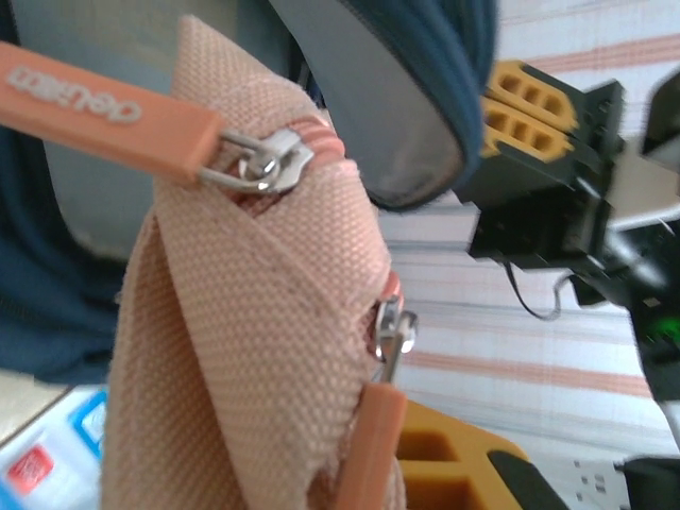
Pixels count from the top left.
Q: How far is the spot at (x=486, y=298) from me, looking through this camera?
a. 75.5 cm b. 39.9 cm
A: a
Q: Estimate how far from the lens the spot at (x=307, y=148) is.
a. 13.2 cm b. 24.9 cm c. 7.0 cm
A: c
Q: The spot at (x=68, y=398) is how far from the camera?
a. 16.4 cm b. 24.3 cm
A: b
